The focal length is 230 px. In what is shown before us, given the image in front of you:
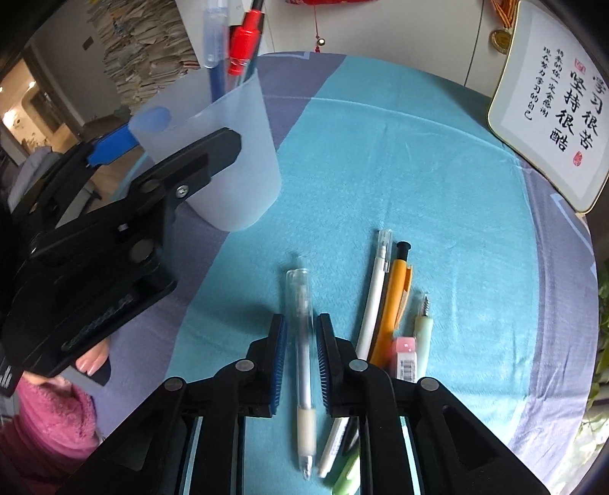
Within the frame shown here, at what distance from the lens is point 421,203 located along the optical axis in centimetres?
15.6

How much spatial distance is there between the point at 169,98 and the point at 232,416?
0.17 metres

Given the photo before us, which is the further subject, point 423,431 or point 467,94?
point 467,94

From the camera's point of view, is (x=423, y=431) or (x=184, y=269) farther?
(x=184, y=269)

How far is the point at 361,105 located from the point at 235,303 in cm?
23.3

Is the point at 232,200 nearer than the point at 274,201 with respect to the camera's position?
Yes

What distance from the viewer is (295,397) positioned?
11.7 cm

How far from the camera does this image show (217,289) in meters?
0.15

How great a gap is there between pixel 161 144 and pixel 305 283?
0.360 feet

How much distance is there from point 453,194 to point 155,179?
0.20 meters

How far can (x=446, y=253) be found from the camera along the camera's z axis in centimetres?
14.0

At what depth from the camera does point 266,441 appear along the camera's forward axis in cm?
10.7

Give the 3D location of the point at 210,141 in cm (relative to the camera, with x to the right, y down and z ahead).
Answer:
(-3.8, -4.9, 8.2)

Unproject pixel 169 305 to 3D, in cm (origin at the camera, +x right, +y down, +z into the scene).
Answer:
(-9.4, 3.2, 14.4)

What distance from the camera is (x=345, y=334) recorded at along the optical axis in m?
0.13

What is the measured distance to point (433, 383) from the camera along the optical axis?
0.06 meters

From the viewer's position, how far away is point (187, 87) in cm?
10.5

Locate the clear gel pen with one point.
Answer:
[303,357]
